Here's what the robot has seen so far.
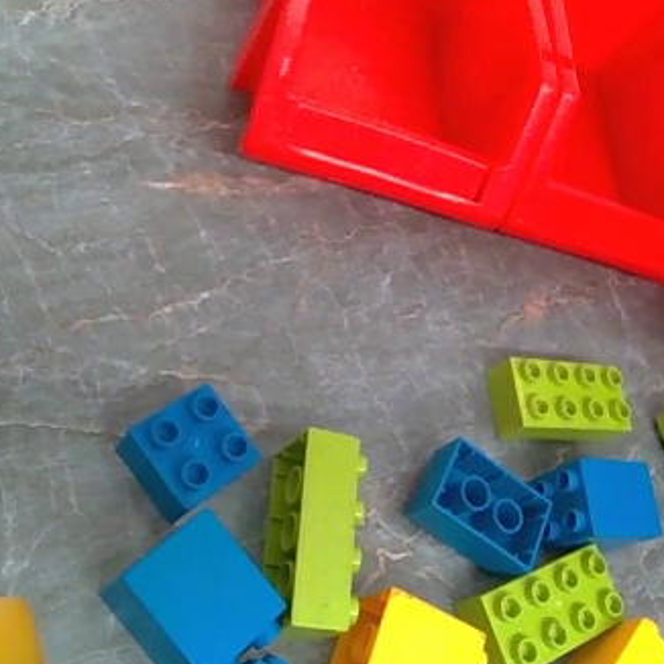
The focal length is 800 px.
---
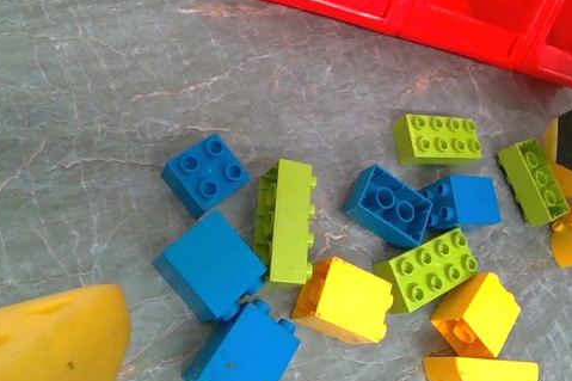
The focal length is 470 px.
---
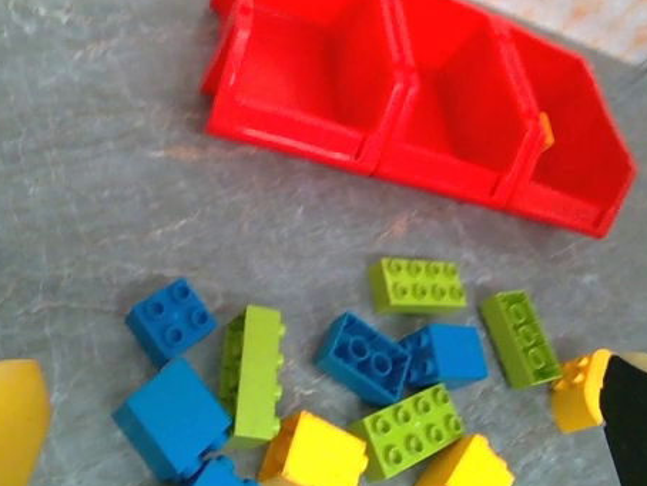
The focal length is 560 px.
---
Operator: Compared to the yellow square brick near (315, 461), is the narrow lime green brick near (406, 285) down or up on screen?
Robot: up
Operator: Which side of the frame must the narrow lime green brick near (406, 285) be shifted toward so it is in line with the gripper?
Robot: left
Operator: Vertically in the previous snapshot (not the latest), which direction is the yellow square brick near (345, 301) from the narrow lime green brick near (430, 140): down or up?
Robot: down
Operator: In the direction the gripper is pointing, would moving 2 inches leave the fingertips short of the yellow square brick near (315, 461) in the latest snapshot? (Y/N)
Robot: Y
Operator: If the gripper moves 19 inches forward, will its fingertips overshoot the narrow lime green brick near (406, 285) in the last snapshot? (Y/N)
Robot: Y
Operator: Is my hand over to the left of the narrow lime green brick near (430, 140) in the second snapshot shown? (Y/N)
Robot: Y
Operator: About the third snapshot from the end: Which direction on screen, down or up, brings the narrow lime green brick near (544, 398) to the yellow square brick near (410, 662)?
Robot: down
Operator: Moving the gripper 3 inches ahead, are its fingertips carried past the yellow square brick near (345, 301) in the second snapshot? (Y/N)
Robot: N
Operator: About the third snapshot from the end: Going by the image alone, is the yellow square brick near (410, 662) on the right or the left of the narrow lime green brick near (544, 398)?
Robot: left
